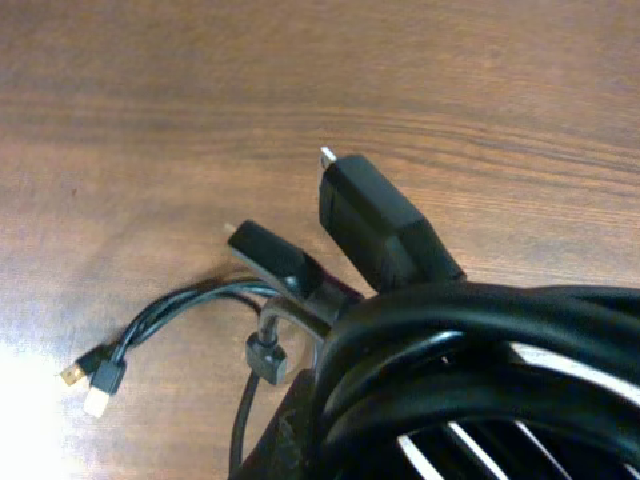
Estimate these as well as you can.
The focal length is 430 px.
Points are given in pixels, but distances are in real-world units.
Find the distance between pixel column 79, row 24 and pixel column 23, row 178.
11 centimetres
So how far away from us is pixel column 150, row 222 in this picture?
31 centimetres
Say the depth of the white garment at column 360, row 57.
No white garment in view, so I can't say.
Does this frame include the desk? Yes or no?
yes
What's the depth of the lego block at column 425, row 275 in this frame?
I can't see the lego block here.
